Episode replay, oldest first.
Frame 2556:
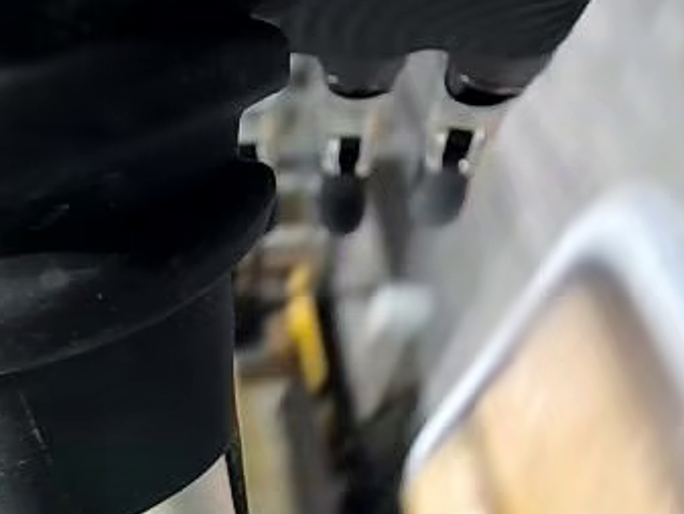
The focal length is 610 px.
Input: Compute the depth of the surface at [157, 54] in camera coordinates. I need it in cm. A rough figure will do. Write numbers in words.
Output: five centimetres
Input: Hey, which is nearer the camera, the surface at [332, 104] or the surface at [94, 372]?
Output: the surface at [94, 372]
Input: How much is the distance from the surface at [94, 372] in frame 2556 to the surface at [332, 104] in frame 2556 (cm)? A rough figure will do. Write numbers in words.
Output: ten centimetres
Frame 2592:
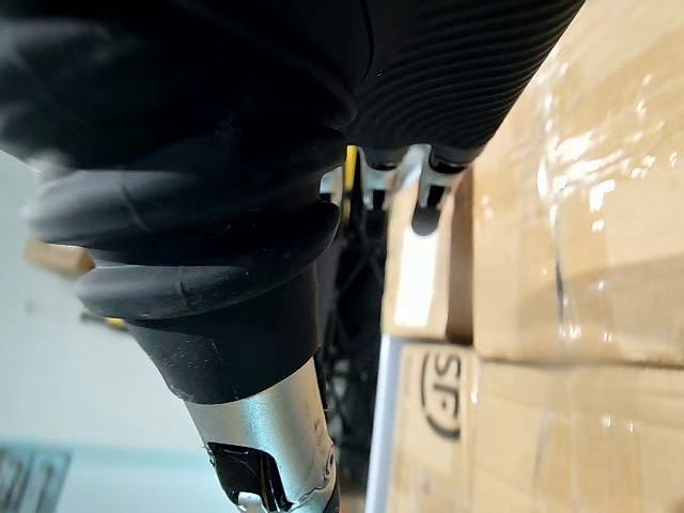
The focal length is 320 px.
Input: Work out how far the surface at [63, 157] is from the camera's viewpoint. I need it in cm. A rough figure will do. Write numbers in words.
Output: five centimetres
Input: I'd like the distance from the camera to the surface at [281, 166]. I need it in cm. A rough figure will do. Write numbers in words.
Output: six centimetres
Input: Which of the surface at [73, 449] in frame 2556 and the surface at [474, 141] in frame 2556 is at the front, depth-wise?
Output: the surface at [73, 449] in frame 2556
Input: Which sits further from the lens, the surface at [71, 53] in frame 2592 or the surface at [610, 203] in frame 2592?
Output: the surface at [610, 203] in frame 2592
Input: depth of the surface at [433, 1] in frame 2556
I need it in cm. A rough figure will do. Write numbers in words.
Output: nine centimetres
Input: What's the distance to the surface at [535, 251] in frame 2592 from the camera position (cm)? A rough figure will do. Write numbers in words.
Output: twenty centimetres
